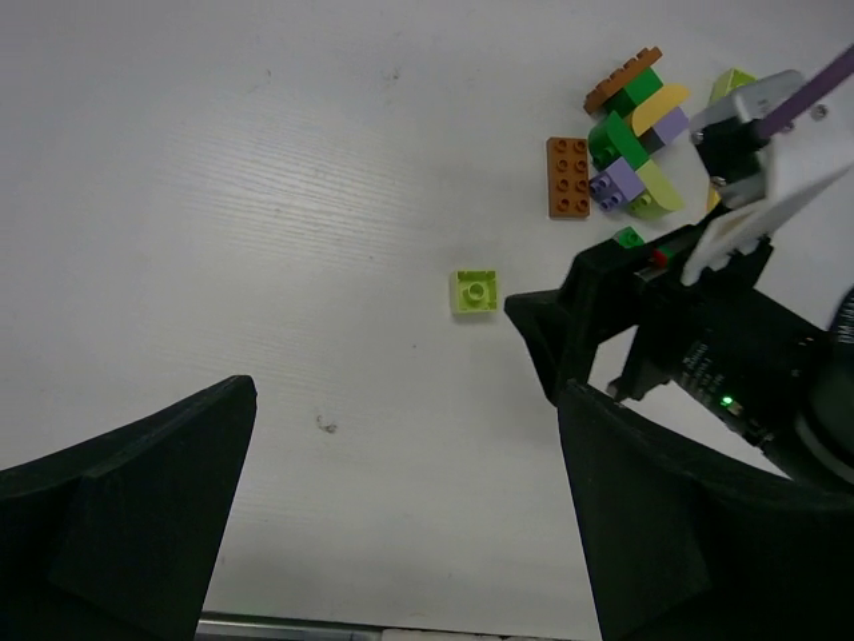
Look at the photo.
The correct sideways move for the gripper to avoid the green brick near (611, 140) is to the left.
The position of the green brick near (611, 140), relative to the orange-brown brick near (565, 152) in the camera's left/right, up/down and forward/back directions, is 3.2 cm to the right, 0.4 cm up and 1.6 cm back.
